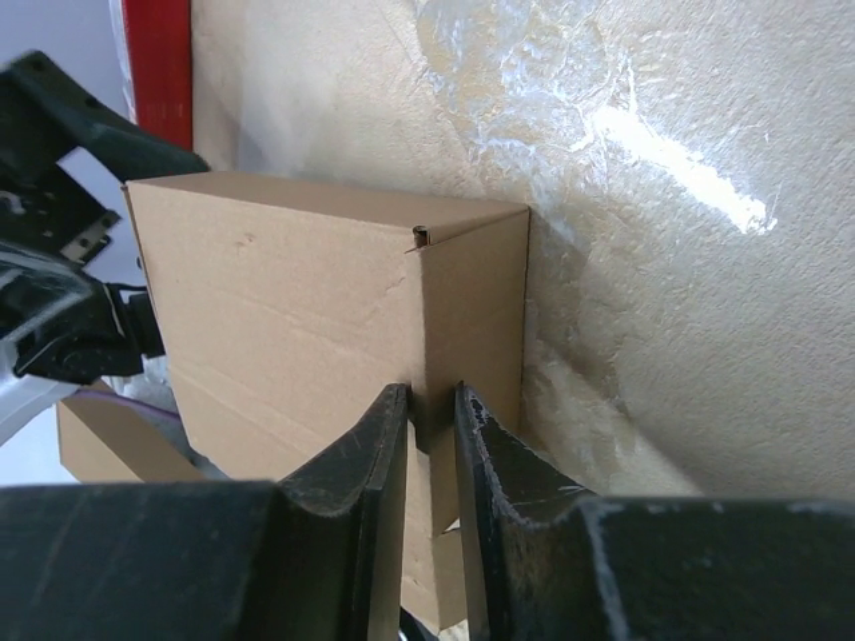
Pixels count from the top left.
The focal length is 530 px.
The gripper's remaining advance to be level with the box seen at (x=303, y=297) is 3cm.
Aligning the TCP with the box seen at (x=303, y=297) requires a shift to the left.
